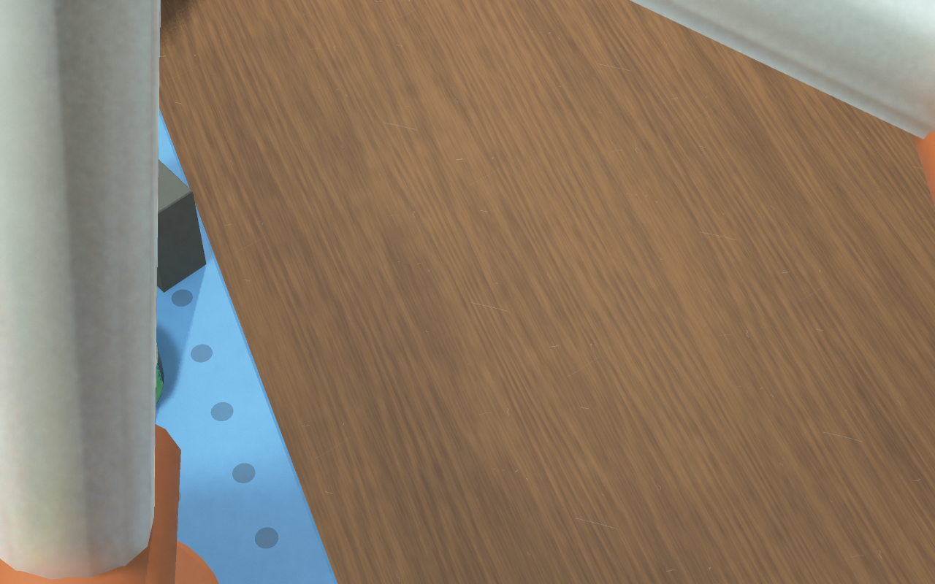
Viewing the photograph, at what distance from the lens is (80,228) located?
485 mm

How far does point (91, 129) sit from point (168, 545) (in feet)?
1.076

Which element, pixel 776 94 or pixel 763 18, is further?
pixel 776 94

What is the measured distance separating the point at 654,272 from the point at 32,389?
127.4cm

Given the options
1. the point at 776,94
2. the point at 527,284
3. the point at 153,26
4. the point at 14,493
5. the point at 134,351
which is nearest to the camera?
the point at 153,26

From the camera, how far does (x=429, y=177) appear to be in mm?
1843

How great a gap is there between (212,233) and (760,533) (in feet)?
2.330

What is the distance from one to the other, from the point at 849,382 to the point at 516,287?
1.269 ft

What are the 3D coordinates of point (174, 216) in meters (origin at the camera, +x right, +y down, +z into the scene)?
(-0.182, -0.047, 0.947)

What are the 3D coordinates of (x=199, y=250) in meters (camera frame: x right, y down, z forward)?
(-0.174, -0.027, 0.989)

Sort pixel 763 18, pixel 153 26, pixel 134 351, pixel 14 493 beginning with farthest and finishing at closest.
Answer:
pixel 14 493, pixel 134 351, pixel 153 26, pixel 763 18

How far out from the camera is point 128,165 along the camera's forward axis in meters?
0.480

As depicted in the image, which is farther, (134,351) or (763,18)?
(134,351)

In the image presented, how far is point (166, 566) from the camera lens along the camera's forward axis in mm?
723

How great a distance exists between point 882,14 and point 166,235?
63.5 centimetres

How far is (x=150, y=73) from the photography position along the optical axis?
0.463 meters

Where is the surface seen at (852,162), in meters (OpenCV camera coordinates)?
(0.474, -0.160, 1.877)

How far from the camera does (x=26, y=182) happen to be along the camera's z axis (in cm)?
46.1

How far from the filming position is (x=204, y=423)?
0.936m

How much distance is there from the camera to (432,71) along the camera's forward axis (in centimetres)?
194.7

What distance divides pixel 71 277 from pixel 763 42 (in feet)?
0.783

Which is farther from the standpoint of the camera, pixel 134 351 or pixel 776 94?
pixel 776 94

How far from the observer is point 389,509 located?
1.581 meters
